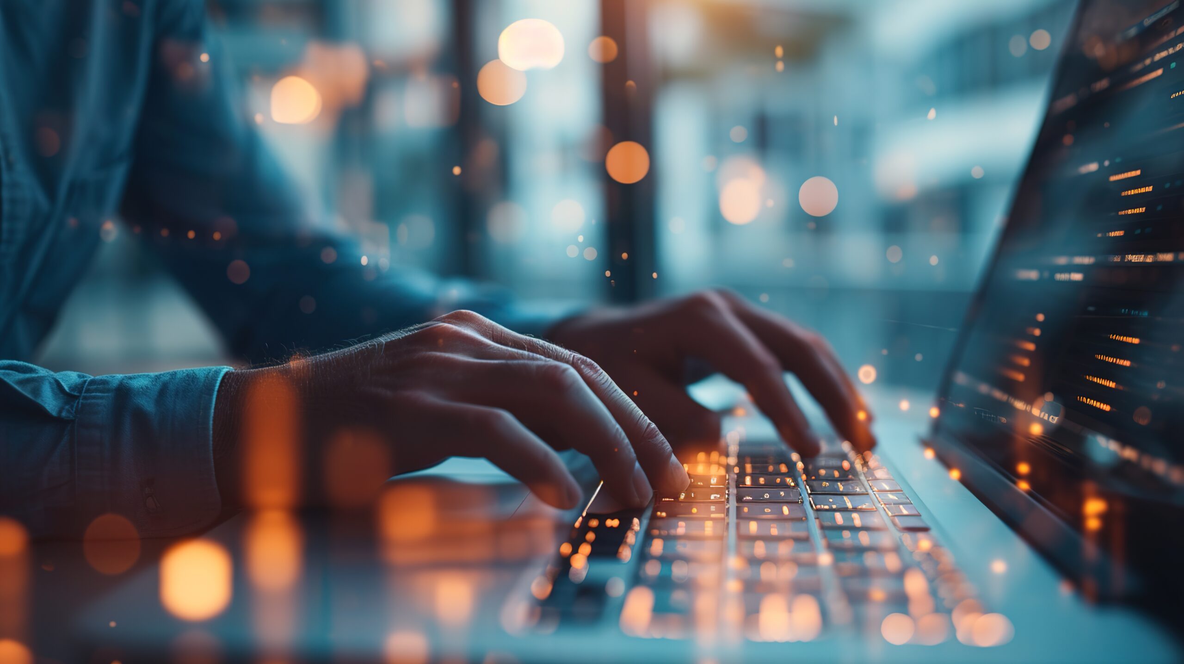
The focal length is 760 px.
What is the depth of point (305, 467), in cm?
26.1
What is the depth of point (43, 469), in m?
0.247
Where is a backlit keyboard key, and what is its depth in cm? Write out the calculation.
Position in the image: (687, 528)
Opposite edges: (647, 528), (726, 528)
Apparent span = 726 − 647 = 79 px
Actual span ≈ 2.3 cm
Depth = focal length × actual span / apparent span = 760 × 2.3 / 79 = 22.1 cm
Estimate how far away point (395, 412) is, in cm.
25.8
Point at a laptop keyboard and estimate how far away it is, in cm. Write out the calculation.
Position in the image: (762, 556)
Opposite edges: (535, 578), (947, 553)
Apparent span = √((947 − 535)² + (578 − 553)²) = 413 px
Actual span ≈ 10.6 cm
Depth = focal length × actual span / apparent span = 760 × 10.6 / 413 = 19.5 cm
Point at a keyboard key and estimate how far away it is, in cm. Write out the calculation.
Position in the image: (777, 550)
Opposite edges: (736, 547), (817, 554)
Apparent span = √((817 − 736)² + (554 − 547)²) = 81 px
Actual span ≈ 2.2 cm
Depth = focal length × actual span / apparent span = 760 × 2.2 / 81 = 20.6 cm
